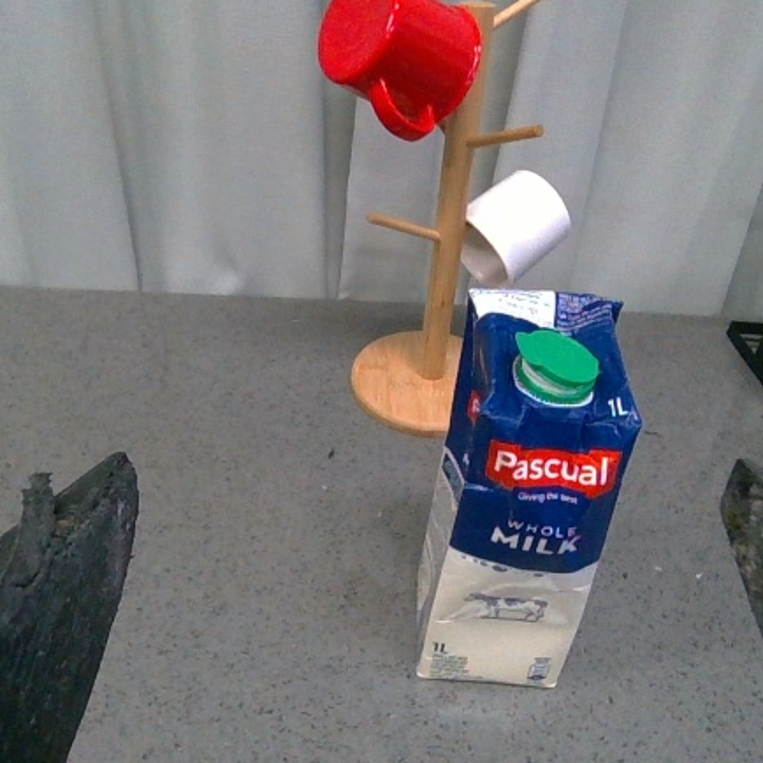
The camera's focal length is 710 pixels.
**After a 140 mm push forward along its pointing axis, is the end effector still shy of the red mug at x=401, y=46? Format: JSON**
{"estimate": true}

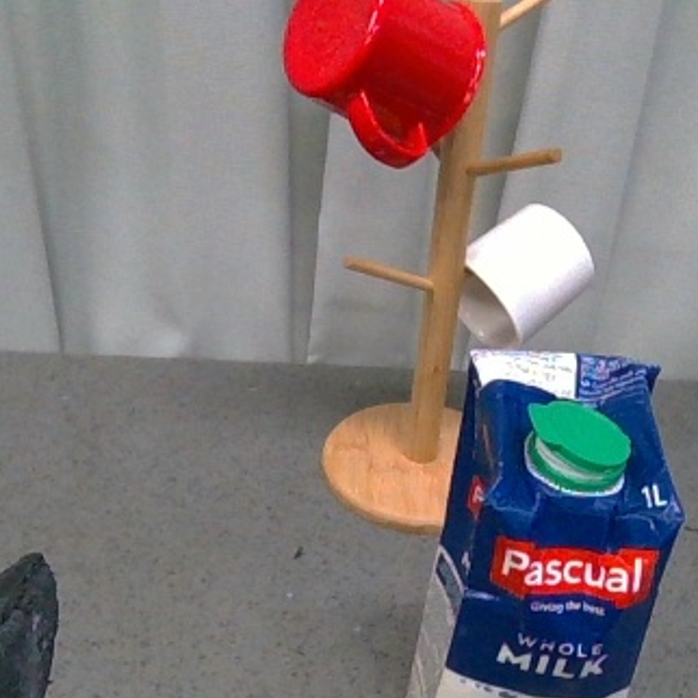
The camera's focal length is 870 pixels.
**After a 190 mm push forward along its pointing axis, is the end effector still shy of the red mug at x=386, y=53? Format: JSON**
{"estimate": true}

